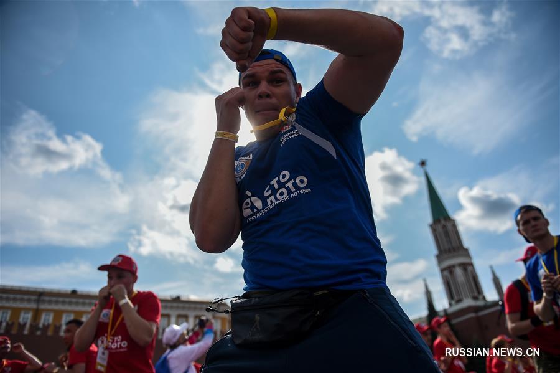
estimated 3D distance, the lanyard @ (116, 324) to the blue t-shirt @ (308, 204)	2.04 meters.
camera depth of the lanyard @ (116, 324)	2.56 meters.
